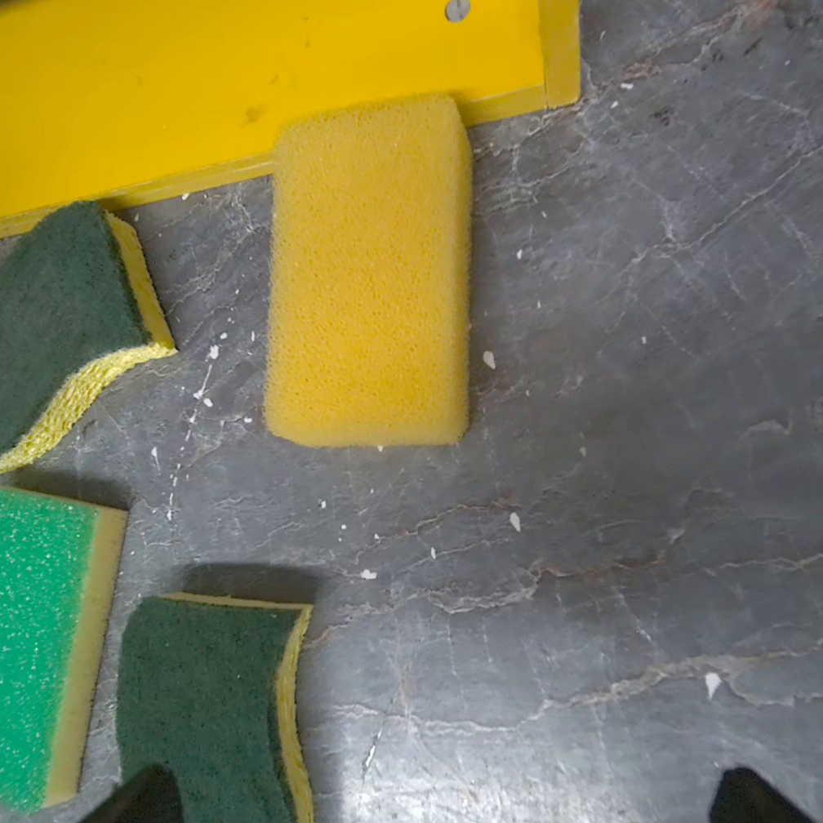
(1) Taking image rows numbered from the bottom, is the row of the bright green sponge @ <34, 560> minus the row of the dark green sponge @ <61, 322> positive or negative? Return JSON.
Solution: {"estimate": "negative"}
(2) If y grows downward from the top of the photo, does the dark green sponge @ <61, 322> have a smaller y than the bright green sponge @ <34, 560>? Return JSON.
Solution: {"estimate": "yes"}
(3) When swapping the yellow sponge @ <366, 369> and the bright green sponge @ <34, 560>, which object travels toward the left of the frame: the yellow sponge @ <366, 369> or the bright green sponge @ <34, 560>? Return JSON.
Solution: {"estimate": "the yellow sponge"}
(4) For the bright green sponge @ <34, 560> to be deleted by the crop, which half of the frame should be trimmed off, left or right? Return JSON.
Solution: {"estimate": "left"}
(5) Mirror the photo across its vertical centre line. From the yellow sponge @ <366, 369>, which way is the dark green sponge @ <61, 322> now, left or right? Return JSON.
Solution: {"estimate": "right"}
